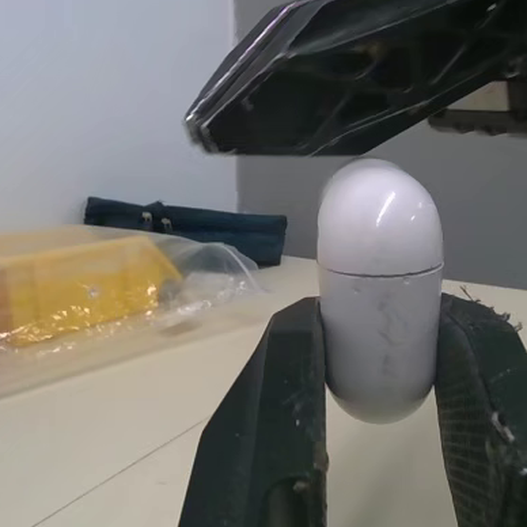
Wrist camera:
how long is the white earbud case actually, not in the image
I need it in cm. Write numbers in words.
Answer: four centimetres
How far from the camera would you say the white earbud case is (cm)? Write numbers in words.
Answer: eight centimetres
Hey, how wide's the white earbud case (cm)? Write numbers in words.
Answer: two centimetres
